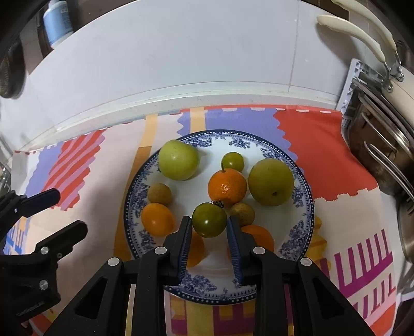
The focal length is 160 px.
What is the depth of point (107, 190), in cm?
19.9
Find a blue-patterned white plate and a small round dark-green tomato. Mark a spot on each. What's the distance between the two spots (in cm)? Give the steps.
Blue-patterned white plate: pixel (300, 206), depth: about 15.6 cm
Small round dark-green tomato: pixel (209, 220), depth: about 11.4 cm
Gap in the image plane: about 10.2 cm
Depth gap = 15.6 - 11.4 = 4.2 cm
Total distance = sqrt(gap in the image plane^2 + depth gap^2) = sqrt(10.2^2 + 4.2^2) = 11.0 cm
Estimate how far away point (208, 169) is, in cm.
20.4
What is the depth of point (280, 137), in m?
0.239
